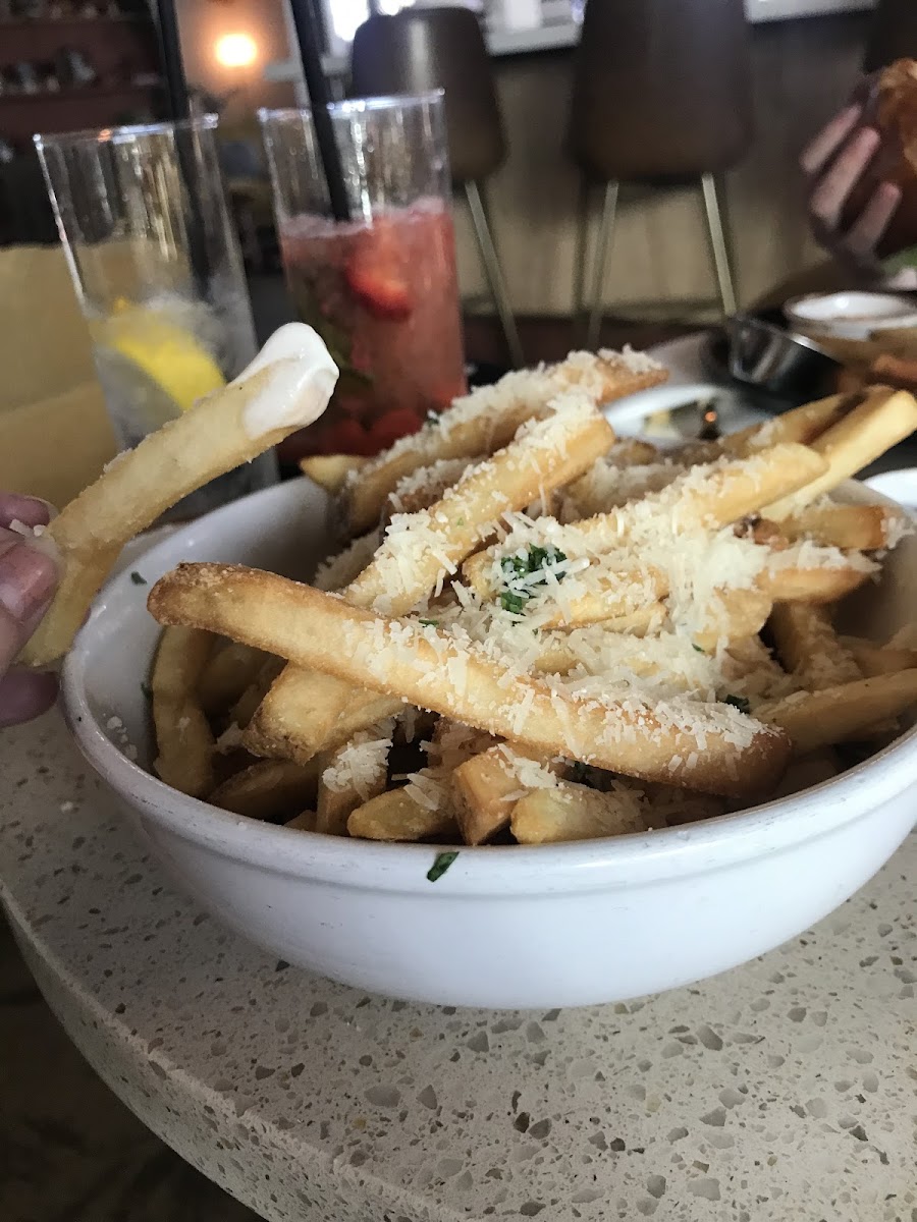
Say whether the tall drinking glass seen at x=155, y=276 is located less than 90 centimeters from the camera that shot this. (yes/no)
yes
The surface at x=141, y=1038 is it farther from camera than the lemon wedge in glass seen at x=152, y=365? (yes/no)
no
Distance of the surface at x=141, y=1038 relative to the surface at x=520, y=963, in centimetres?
~9.2 centimeters
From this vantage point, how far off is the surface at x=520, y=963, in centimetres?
~31.0 centimeters
